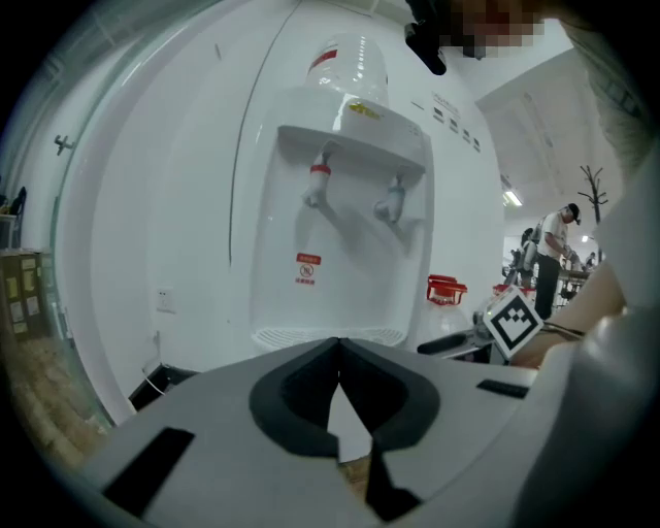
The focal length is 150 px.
Input: Is the point at column 366, row 124 or is the point at column 424, row 357 the farther one from the camera?
Output: The point at column 366, row 124.
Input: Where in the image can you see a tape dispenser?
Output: Not in the image.
